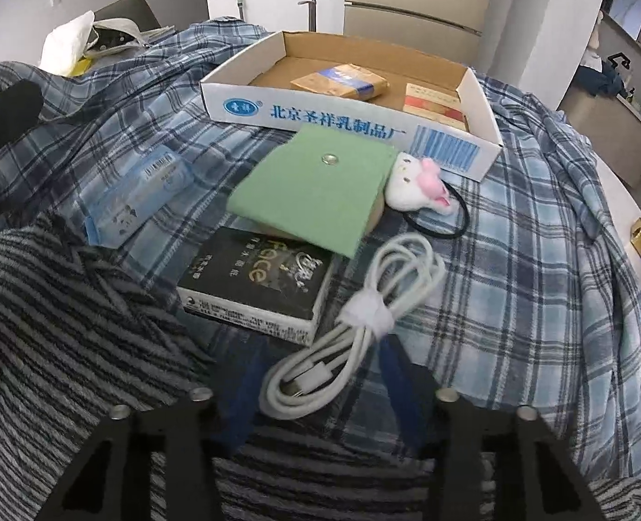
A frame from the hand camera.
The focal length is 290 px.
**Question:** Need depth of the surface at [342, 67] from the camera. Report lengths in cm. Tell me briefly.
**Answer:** Approximately 25.0 cm.

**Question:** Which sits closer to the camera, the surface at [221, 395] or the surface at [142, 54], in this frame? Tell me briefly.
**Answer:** The surface at [221, 395] is closer to the camera.

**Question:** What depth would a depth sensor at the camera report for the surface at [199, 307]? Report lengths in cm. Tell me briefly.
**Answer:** About 12.2 cm.

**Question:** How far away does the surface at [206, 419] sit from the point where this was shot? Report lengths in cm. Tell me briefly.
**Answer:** Looks like 6.5 cm.

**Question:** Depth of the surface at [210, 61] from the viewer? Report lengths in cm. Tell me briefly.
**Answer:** 28.3 cm, roughly.

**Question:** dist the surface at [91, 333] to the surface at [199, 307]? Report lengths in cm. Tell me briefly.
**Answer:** They're about 6.2 cm apart.

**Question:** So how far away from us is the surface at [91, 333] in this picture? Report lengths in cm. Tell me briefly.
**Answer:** 10.3 cm, roughly.

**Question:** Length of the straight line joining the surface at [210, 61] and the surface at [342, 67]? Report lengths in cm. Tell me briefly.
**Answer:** Looks like 17.6 cm.

